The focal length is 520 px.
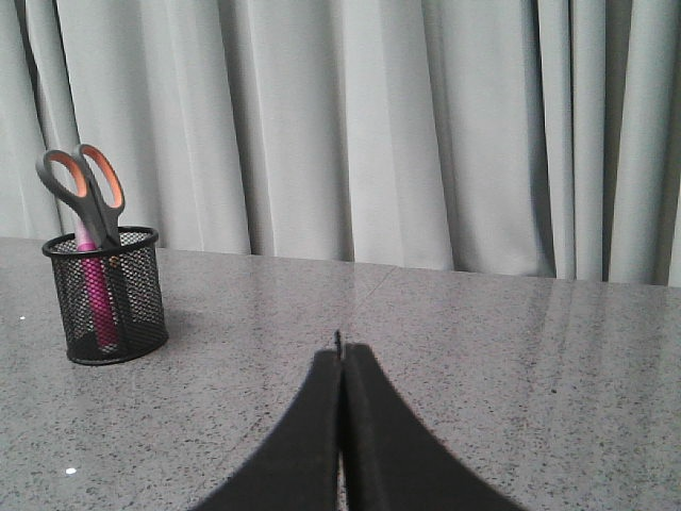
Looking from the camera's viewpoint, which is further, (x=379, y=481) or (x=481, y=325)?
(x=481, y=325)

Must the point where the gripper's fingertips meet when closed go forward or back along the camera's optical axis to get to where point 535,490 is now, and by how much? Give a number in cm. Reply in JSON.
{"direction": "forward", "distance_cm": 15.5}

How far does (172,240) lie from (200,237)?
0.06 meters

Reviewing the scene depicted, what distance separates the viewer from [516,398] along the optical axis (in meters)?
0.36

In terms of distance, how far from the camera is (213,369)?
16.16 inches

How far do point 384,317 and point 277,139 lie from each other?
12.04 inches

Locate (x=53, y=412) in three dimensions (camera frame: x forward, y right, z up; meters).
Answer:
(0.362, -0.200, -0.115)

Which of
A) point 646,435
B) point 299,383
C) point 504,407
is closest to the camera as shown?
point 646,435

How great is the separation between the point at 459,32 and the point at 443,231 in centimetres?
23.3

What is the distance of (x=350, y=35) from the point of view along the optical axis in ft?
2.03

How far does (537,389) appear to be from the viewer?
0.37m

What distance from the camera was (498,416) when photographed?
13.23 inches

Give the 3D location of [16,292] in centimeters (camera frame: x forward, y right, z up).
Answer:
(62.2, -38.8, -5.6)

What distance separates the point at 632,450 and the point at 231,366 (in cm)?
28.0

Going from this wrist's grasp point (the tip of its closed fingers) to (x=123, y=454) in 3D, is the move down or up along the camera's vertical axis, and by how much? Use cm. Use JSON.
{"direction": "down", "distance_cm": 9.3}

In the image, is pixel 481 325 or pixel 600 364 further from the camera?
pixel 481 325

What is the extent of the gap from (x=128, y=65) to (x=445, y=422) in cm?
67.3

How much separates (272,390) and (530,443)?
0.574 ft

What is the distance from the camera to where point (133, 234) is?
48.8 centimetres

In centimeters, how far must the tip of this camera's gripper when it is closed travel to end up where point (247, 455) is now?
22.0

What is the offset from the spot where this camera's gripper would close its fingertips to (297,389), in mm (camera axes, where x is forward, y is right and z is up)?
(260, -35, -73)

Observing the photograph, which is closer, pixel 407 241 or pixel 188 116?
pixel 407 241

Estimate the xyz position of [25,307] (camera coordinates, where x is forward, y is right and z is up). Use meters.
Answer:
(0.572, -0.347, -0.068)

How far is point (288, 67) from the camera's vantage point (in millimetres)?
658

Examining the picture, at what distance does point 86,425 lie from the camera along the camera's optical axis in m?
0.34

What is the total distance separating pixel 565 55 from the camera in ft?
1.79

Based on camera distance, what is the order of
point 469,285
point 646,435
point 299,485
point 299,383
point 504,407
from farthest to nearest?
point 469,285 → point 299,383 → point 504,407 → point 646,435 → point 299,485
